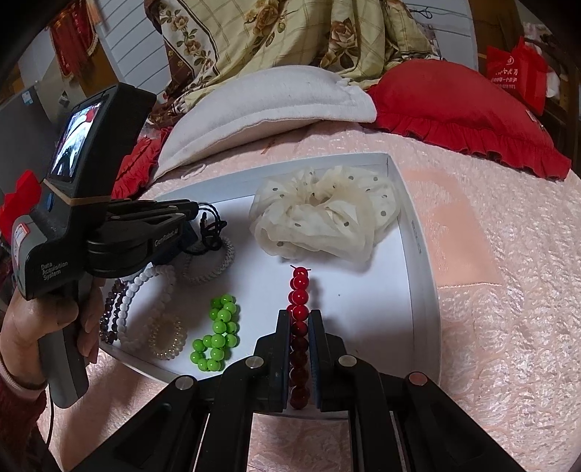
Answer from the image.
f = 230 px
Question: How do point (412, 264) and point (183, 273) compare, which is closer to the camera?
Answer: point (412, 264)

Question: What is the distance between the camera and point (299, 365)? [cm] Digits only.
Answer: 10.3

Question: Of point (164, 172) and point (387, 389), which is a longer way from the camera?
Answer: point (164, 172)

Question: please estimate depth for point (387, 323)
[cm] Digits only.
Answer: 12.5

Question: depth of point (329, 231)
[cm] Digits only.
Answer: 14.3

